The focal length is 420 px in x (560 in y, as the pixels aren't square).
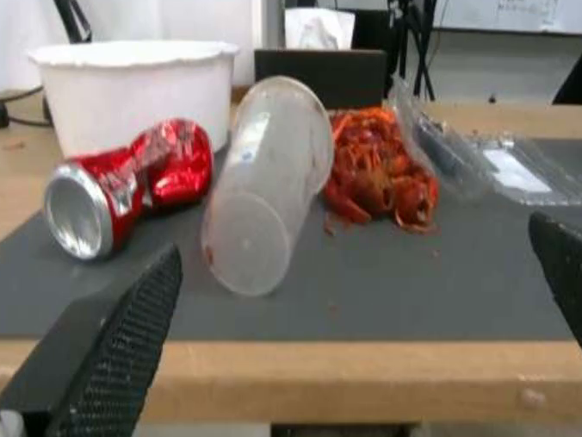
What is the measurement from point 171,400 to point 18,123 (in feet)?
1.834

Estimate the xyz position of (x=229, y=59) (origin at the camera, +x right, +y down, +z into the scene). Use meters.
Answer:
(-0.071, -0.139, 0.488)

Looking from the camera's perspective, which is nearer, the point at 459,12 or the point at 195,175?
the point at 195,175

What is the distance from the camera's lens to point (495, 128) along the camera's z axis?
66.4cm

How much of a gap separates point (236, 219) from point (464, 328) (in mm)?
149

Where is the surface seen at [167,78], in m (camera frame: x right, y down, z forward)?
(-0.124, -0.106, 0.427)

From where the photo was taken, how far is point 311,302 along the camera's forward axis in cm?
27.4

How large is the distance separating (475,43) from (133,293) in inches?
113.41

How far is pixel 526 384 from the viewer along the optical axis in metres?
0.217

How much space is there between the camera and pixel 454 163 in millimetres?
454

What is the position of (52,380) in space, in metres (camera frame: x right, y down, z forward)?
(-0.041, 0.021, 0.075)

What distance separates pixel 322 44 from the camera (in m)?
0.759

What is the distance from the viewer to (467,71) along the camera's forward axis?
8.623ft

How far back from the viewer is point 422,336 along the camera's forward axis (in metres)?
0.246

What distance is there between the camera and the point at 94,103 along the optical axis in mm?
424

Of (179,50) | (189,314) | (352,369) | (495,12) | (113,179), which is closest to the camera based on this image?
(352,369)

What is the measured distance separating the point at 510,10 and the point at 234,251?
2.672 metres

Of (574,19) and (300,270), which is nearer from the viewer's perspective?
(300,270)

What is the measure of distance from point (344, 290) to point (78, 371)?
0.221 meters

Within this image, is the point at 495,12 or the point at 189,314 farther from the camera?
the point at 495,12

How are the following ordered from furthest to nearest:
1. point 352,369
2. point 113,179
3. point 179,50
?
1. point 179,50
2. point 113,179
3. point 352,369

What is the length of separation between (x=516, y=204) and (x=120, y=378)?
40.8cm

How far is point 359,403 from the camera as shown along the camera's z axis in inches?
8.74
